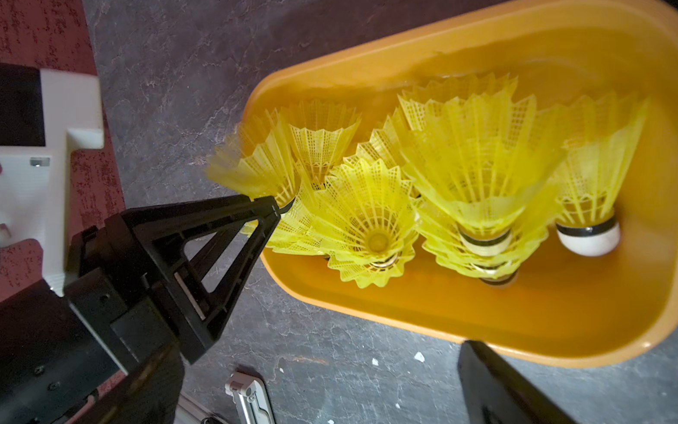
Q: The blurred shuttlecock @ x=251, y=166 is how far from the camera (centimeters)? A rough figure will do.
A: About 20 centimeters.
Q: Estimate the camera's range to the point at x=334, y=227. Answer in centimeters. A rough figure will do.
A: About 20 centimeters.
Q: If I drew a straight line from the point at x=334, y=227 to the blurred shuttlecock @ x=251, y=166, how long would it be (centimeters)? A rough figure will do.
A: About 7 centimeters.
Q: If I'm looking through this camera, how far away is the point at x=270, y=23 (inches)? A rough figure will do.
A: About 10 inches.
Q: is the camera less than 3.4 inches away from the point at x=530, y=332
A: No.
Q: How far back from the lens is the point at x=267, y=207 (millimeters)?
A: About 183 millimeters.
